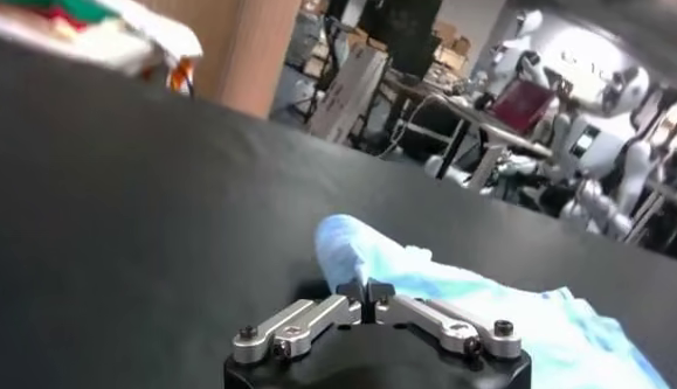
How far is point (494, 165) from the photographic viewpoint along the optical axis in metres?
2.086

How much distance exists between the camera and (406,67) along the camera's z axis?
99.65 inches

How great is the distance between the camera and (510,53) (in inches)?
131.99

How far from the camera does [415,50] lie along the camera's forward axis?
248.5 cm

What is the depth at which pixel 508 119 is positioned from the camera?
215.9cm

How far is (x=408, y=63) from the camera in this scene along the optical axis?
8.262 ft
